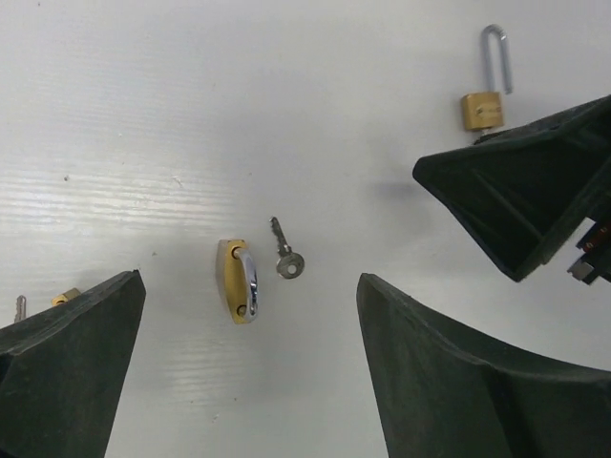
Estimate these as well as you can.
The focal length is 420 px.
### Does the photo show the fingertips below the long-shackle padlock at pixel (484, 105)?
Yes

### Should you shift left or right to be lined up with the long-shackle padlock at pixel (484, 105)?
Right

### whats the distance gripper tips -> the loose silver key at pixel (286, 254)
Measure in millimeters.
130 millimeters

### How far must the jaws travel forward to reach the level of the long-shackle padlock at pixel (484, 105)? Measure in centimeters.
18.5 centimeters

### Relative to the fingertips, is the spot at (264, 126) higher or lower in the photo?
Higher

